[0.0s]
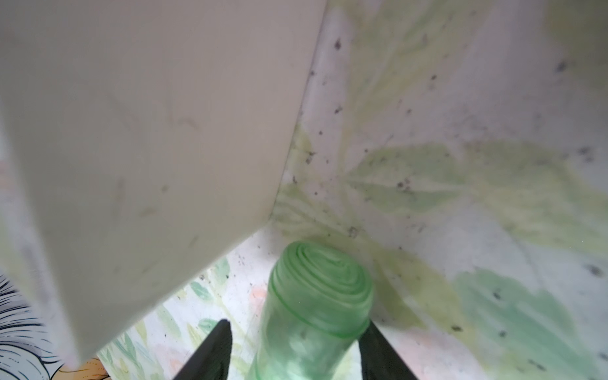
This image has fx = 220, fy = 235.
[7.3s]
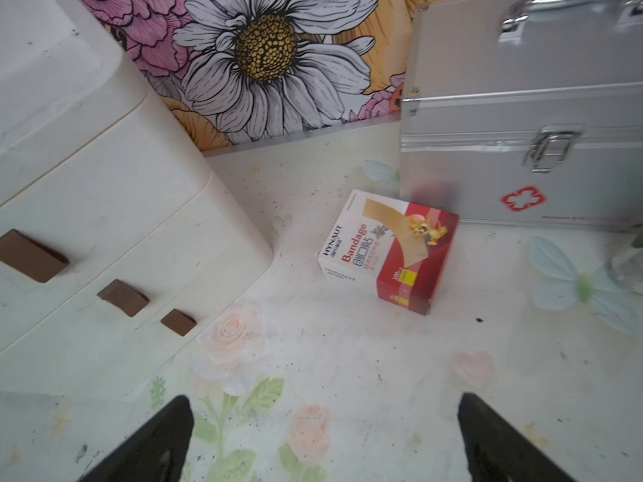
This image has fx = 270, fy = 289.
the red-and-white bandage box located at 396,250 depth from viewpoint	29.5 centimetres
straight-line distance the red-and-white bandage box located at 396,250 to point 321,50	31.6 centimetres
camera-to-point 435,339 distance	28.1 centimetres
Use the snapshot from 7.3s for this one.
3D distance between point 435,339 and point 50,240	34.2 centimetres
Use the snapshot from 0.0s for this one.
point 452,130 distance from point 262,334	9.8 centimetres
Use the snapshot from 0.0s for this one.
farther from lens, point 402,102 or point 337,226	point 337,226
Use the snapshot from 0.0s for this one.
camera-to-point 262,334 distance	9.0 centimetres
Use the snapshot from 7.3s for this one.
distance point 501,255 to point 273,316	27.9 centimetres
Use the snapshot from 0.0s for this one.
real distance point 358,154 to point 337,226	2.9 centimetres
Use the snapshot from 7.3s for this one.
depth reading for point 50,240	19.6 centimetres
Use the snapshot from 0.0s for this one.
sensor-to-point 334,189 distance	9.0 centimetres
